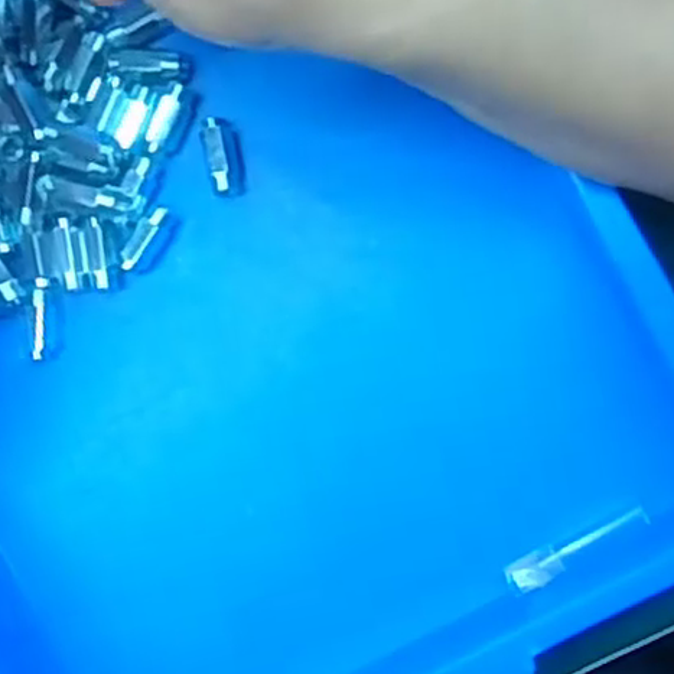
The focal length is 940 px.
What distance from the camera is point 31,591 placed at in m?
0.382

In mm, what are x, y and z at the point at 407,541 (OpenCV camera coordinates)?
(28, 81, 360)

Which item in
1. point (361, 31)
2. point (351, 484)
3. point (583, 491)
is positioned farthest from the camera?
point (351, 484)

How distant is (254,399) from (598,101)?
0.175 m

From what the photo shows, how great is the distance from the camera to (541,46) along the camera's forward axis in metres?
0.262

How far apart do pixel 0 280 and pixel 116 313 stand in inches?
1.69

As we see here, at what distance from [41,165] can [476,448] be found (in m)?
0.195

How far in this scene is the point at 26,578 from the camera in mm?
382

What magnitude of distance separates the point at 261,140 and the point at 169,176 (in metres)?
0.038

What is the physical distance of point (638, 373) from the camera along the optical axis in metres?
0.317

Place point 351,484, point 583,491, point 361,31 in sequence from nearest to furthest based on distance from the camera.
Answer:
1. point 361,31
2. point 583,491
3. point 351,484

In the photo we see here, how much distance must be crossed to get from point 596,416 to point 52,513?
21.8cm

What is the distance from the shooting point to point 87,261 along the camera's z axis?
37.6cm

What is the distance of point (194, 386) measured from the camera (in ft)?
1.238

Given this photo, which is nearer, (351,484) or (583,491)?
(583,491)

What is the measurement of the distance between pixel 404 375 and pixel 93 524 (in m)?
0.140

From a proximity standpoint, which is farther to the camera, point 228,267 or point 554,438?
point 228,267

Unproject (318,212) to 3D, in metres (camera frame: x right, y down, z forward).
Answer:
(-0.006, -0.046, 0.366)

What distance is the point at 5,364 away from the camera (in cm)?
38.1

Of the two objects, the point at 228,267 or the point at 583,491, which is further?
the point at 228,267

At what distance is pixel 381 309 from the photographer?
0.362 meters

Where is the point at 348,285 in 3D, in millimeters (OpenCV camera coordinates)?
(5, -19, 365)

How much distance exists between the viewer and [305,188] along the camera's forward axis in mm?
367
